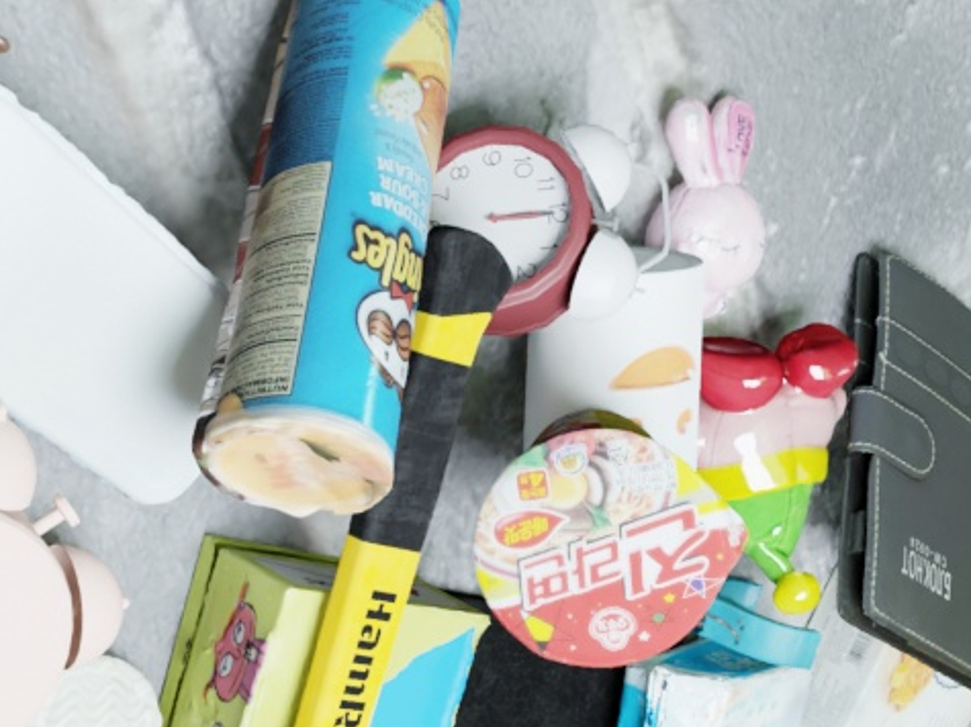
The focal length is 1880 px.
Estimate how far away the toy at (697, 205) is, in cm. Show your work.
Endpoints: (689, 97), (710, 318)
Physical size ~ 10.7 cm
Size in the image = sqrt((710 - 689)**2 + (318 - 97)**2) = 222 px
Distance = focal length * physical size / size in the image = 1880 * 10.7 / 222 = 90.6 cm
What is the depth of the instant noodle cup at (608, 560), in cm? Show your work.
Endpoints: (497, 479), (702, 619)
Physical size ~ 10.6 cm
Size in the image = sqrt((702 - 497)**2 + (619 - 479)**2) = 248 px
Distance = focal length * physical size / size in the image = 1880 * 10.6 / 248 = 80.4 cm
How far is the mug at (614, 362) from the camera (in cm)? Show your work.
Endpoints: (687, 254), (687, 463)
Physical size ~ 9.8 cm
Size in the image = 463 - 254 = 209 px
Distance = focal length * physical size / size in the image = 1880 * 9.8 / 209 = 88.2 cm
